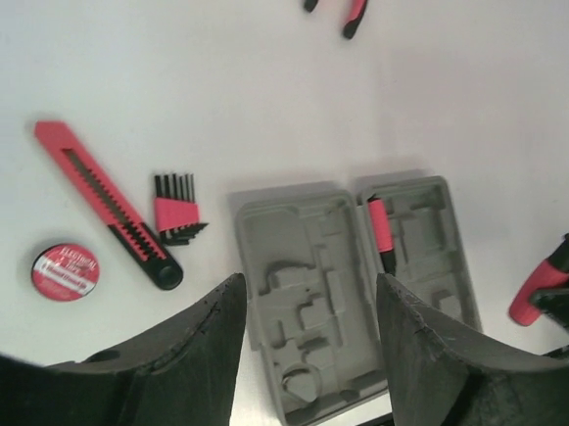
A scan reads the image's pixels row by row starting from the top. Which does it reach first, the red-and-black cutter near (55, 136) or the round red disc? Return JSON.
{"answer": "the red-and-black cutter"}
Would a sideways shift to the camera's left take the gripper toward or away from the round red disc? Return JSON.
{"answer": "toward"}
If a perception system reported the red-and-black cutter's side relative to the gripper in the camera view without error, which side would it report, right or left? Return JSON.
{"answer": "left"}
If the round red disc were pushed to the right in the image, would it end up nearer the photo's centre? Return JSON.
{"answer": "yes"}
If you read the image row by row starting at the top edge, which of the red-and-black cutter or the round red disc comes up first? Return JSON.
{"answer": "the red-and-black cutter"}
